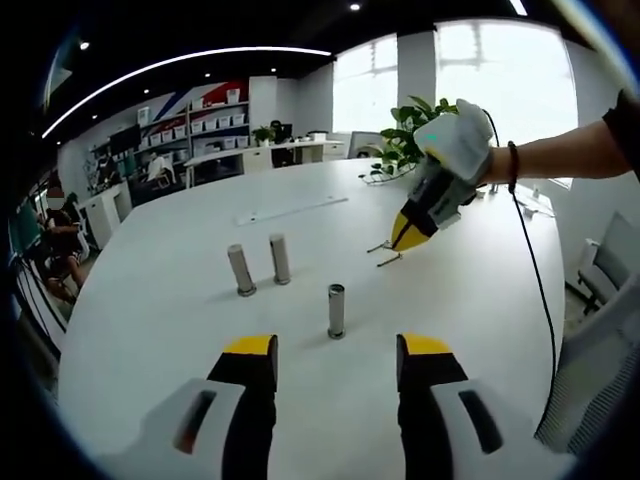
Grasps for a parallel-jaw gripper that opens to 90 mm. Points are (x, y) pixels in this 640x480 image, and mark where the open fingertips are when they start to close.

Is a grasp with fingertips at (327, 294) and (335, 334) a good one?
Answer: Yes

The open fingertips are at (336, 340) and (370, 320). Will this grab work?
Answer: No

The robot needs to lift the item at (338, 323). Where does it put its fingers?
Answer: [[318, 320], [353, 304]]

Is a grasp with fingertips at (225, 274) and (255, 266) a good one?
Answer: Yes

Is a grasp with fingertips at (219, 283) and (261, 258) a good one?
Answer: Yes

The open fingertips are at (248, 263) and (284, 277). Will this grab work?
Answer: No

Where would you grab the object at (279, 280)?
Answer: [[264, 261], [296, 256]]

